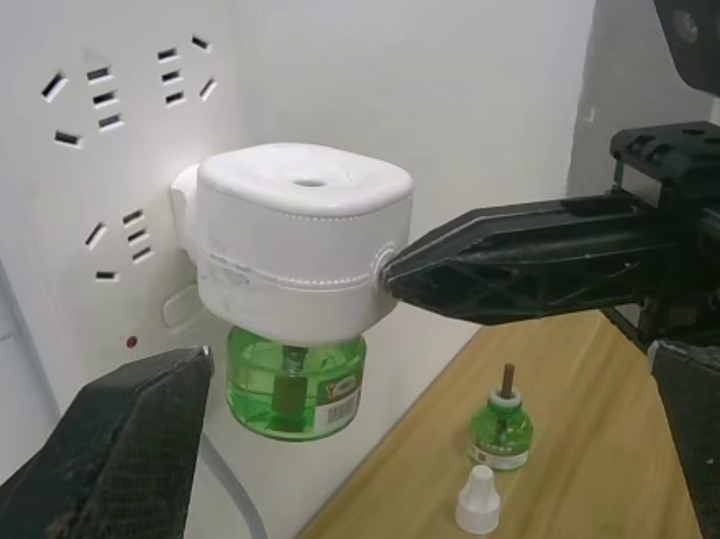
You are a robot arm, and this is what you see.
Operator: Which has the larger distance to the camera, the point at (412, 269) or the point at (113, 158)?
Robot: the point at (113, 158)
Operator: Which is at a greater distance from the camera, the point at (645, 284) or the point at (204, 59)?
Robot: the point at (204, 59)
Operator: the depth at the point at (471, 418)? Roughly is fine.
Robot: 0.45 m
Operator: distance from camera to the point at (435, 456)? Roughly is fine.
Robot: 0.46 m
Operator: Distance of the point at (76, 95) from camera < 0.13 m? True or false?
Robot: false
